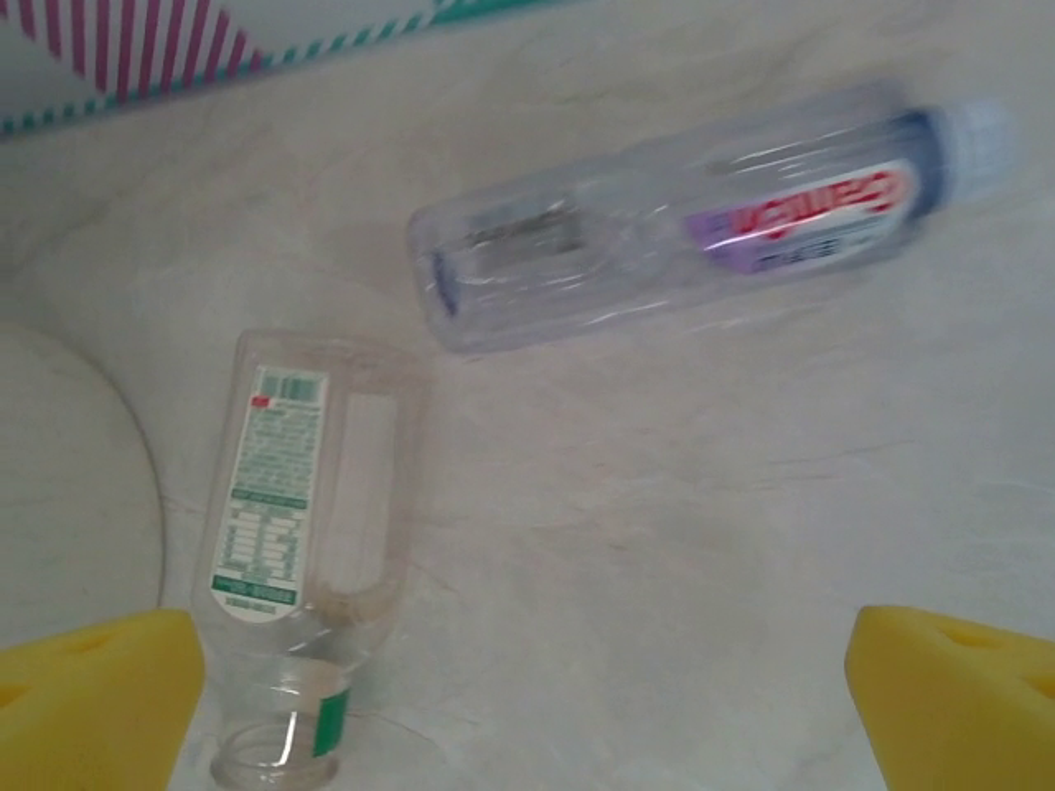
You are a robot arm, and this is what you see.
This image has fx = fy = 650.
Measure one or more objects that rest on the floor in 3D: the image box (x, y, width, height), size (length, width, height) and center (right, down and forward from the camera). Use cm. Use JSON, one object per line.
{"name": "clear plastic bottle", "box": [409, 81, 603, 270], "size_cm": [18.2, 6.8, 5.4], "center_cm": [5.1, -6.0, 21.6]}

